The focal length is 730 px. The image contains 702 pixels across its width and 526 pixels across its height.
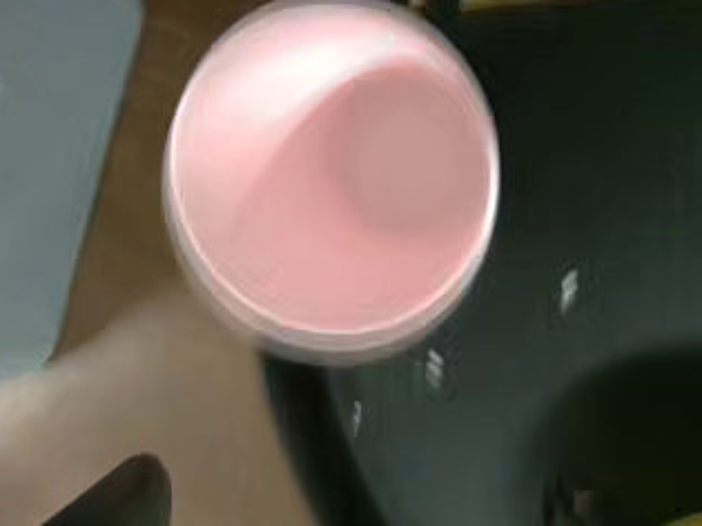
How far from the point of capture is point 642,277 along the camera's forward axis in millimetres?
223

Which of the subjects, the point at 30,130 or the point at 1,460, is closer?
the point at 30,130

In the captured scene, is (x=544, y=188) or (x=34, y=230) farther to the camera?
(x=34, y=230)

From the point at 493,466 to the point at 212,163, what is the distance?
14.5cm

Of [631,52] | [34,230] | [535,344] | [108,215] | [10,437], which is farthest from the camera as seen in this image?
[10,437]

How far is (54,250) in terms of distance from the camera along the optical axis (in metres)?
0.28

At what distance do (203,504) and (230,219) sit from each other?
0.16m

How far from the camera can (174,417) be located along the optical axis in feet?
0.96

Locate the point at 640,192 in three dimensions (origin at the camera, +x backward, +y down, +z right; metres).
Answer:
(-0.218, -0.021, 0.088)

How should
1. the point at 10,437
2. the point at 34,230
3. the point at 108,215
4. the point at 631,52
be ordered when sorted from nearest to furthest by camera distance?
the point at 631,52, the point at 34,230, the point at 108,215, the point at 10,437

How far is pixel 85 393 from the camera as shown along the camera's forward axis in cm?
30.4

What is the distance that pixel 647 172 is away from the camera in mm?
216

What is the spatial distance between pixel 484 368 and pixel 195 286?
11.3 centimetres

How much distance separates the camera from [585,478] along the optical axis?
0.788 feet

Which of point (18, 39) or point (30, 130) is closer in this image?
point (18, 39)

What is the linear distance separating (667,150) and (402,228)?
3.24 inches

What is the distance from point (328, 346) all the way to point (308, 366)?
0.09 meters

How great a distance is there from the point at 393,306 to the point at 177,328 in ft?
0.45

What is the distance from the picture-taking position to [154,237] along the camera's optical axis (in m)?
0.28

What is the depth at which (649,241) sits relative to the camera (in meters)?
0.22

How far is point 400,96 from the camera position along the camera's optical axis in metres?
0.22

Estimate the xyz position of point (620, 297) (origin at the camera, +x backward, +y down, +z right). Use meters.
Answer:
(-0.226, 0.011, 0.084)

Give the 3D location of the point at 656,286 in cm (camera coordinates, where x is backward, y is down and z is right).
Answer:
(-22.2, 0.7, 9.4)
